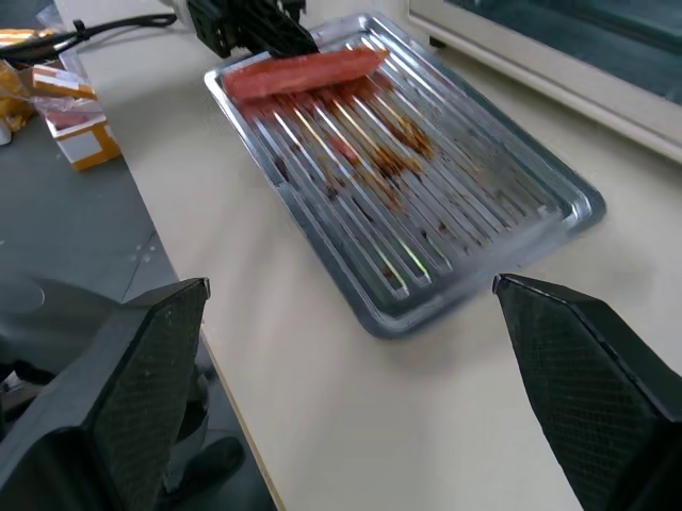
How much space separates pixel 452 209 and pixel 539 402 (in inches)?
6.82

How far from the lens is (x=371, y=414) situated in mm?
188

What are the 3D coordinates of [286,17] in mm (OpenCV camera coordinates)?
(-35, -168, 294)

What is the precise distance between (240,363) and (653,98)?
0.276 meters

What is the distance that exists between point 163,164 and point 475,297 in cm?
23.6

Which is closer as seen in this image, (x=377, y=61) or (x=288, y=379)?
(x=288, y=379)

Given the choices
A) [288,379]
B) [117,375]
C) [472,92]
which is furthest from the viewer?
[472,92]

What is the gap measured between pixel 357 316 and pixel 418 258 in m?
0.047

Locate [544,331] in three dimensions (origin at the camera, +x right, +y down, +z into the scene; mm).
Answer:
(41, 15, 83)

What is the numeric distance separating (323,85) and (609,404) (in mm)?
288

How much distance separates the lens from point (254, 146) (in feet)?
0.934

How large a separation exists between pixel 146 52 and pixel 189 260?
281 millimetres

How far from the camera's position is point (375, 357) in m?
0.204

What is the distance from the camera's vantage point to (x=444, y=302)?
8.35 inches

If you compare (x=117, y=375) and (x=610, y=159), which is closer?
(x=117, y=375)

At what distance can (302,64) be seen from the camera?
294 mm

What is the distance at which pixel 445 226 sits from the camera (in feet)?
0.786

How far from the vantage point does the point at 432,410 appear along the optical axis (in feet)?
0.611

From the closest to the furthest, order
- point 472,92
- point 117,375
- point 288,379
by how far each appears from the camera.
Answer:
point 117,375 < point 288,379 < point 472,92

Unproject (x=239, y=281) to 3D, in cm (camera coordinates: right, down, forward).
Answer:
(-5.5, 1.5, 24.3)

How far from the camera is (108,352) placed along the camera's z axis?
0.066 m

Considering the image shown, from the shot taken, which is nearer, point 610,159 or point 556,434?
point 556,434

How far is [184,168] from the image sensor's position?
1.000ft
